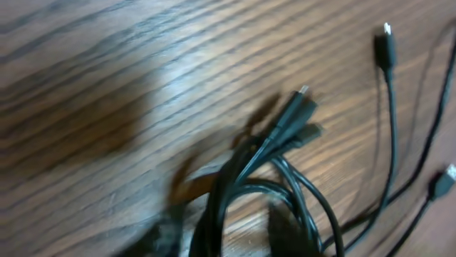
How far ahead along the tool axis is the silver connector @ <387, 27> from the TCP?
Around 11.5 centimetres.
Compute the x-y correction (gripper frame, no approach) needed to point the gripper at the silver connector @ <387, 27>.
11.8 centimetres right; 6.5 centimetres up.
